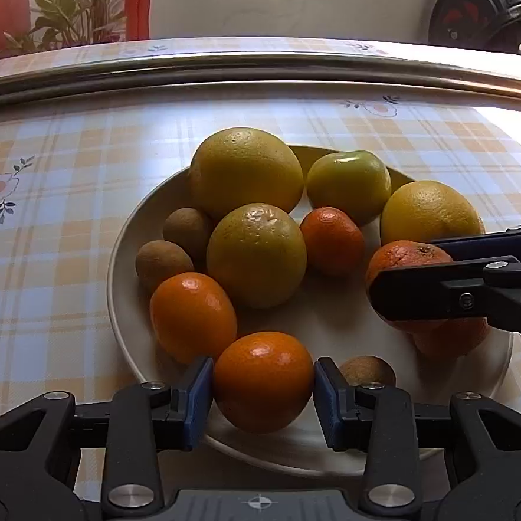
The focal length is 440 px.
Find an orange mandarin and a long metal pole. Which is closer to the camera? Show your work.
Orange mandarin: pixel (264, 370), depth ≈ 13.6 cm
Long metal pole: pixel (210, 66), depth ≈ 35.7 cm
Compare the depths: 13.6 < 35.7
Closer: orange mandarin
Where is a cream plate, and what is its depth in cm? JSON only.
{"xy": [119, 275], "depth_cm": 19.2}
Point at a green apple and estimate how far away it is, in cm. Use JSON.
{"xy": [349, 184], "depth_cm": 22.5}
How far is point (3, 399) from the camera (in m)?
0.169
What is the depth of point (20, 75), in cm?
32.3
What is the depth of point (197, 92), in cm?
36.1
